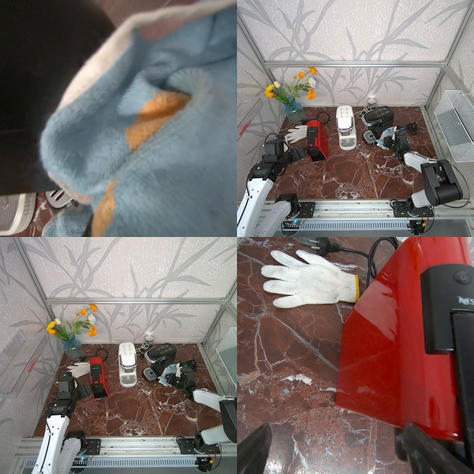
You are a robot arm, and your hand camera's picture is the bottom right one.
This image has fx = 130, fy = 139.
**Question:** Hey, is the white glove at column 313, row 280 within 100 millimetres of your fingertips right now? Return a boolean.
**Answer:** false

